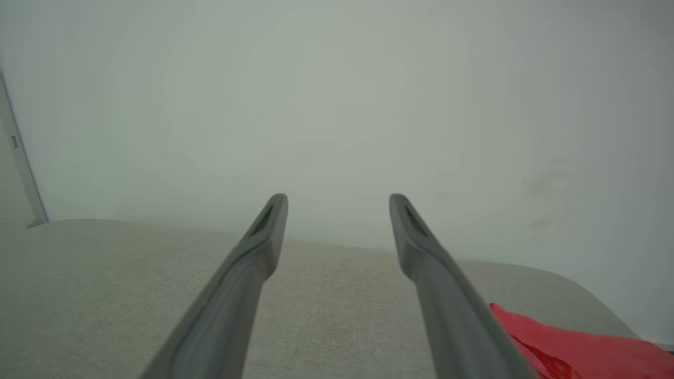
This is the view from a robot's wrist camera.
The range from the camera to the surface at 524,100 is 19.7 in.
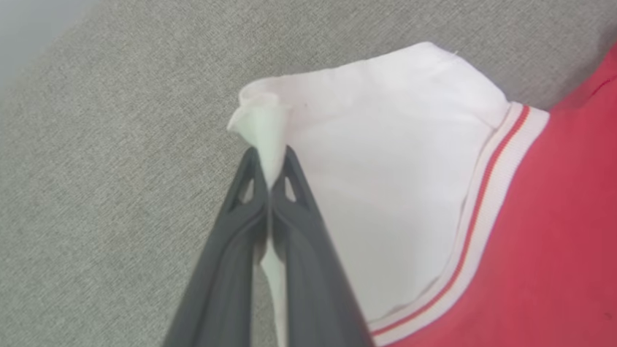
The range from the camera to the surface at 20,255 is 8.0 in.
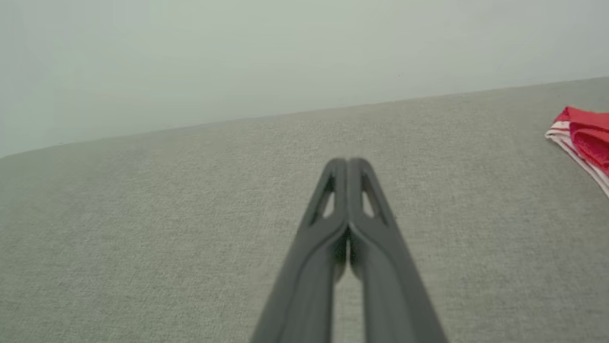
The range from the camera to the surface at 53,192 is 18.0 in.
